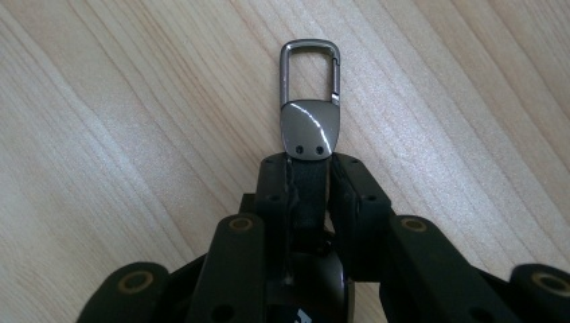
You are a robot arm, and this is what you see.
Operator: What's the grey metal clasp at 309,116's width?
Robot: approx. 2.1 cm
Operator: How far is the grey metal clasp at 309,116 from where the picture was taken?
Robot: approx. 8.5 cm
